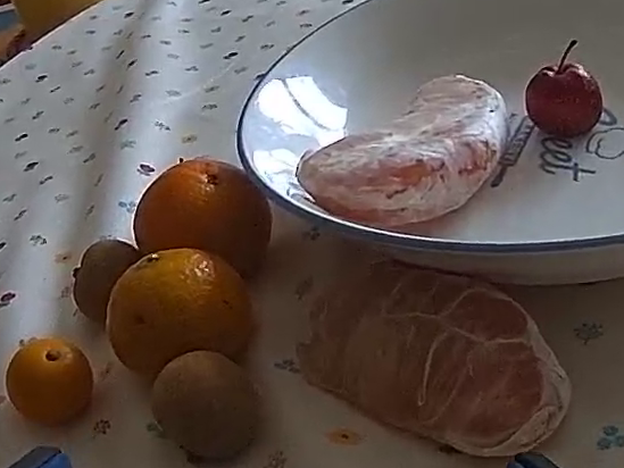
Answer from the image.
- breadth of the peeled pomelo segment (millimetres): 39
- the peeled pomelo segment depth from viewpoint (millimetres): 190
